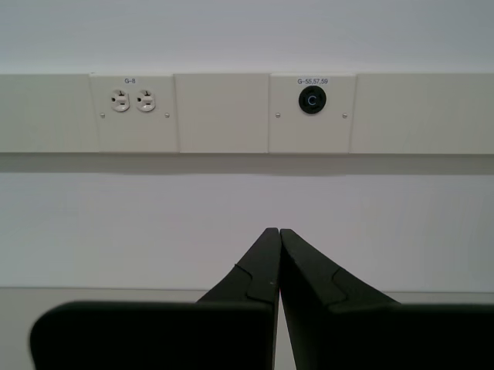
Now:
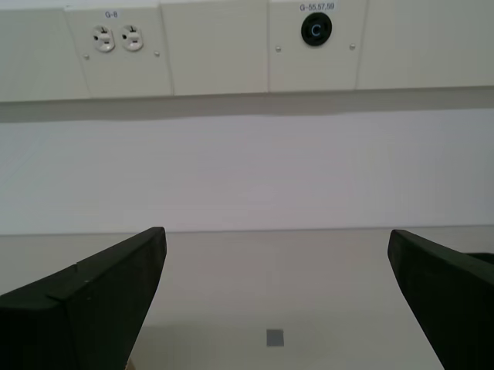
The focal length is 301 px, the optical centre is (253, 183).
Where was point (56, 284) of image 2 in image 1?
on the gripper
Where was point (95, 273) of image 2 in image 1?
on the gripper
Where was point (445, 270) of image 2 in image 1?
on the gripper
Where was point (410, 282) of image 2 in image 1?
on the gripper
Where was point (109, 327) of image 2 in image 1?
on the gripper
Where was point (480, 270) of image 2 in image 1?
on the gripper
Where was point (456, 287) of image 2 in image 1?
on the gripper
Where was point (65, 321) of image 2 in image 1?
on the gripper
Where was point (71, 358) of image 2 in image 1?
on the gripper
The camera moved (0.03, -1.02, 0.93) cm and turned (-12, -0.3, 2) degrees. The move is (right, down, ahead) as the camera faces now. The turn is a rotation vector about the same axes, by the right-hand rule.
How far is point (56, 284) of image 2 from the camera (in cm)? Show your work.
In image 1: it moves with the camera, so can't triangulate
Estimated depth ≈ 6.3 cm
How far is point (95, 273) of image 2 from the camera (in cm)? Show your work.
In image 1: it moves with the camera, so can't triangulate
Estimated depth ≈ 6.9 cm
